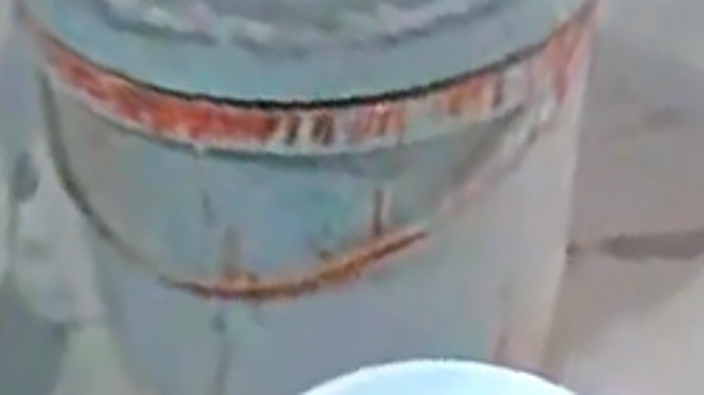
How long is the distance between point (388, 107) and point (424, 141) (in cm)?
3.5

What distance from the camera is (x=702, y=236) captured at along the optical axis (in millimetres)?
1133

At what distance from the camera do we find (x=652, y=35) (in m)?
1.297

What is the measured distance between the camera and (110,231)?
910 mm

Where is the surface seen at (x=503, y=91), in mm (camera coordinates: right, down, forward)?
(77, -54, 818)

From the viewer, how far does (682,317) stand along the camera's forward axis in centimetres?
113.6

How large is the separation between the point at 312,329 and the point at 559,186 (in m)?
0.166

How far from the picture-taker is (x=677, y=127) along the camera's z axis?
3.794 ft

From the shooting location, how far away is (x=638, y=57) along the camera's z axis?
1.304 metres

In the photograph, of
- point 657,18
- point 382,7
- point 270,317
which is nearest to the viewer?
point 382,7

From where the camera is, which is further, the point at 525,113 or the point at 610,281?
the point at 610,281

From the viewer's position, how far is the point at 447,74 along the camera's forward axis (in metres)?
0.784

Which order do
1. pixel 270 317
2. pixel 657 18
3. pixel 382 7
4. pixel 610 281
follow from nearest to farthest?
pixel 382 7 → pixel 270 317 → pixel 610 281 → pixel 657 18

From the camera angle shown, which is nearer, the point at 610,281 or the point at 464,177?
the point at 464,177

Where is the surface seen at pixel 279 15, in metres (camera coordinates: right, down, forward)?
(-0.037, -0.091, 0.802)

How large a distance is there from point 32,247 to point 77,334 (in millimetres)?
66

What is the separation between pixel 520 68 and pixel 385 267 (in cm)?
13.7

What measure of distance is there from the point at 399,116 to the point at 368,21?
0.175 ft

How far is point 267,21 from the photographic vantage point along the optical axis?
2.616 feet

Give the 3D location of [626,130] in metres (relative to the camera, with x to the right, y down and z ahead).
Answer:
(0.195, -0.048, 1.137)

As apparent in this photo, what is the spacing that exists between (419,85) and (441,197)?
0.097 meters

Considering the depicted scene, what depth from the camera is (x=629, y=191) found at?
112.7 cm
